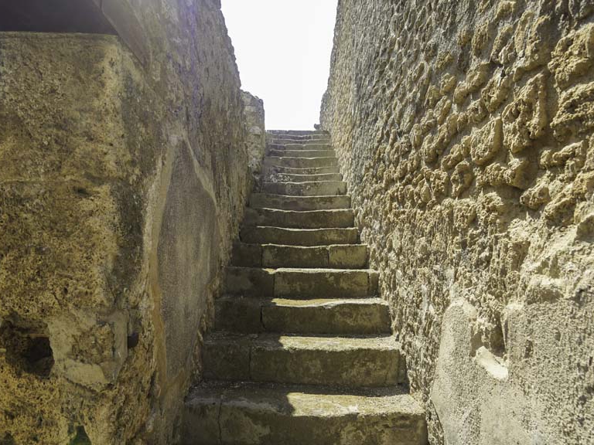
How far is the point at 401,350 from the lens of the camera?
7.94 ft

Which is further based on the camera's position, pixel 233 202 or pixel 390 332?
pixel 233 202

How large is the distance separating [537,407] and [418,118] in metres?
1.70

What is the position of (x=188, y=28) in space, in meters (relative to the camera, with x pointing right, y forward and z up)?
(-0.65, 2.09, 1.16)

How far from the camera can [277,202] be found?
463cm

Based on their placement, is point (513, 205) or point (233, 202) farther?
point (233, 202)

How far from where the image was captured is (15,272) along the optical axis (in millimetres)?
1224

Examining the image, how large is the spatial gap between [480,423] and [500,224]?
80 centimetres

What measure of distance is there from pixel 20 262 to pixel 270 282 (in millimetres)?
2110

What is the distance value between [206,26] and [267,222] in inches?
86.3

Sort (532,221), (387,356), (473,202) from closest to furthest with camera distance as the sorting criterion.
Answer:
(532,221)
(473,202)
(387,356)

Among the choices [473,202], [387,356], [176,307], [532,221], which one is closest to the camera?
[532,221]

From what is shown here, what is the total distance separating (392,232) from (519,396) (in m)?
1.60

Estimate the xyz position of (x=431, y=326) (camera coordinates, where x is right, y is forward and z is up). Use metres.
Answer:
(0.73, 1.98, -0.57)

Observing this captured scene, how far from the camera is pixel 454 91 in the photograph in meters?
1.80

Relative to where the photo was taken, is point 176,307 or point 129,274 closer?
point 129,274

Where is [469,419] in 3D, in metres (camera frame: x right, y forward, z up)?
(0.73, 1.55, -0.83)

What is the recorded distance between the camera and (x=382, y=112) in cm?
319

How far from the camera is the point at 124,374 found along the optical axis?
1.34 m

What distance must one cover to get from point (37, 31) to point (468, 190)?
1.83 metres

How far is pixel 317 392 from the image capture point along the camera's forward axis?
90.5 inches

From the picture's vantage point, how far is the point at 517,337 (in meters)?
1.23

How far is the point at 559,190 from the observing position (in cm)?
108
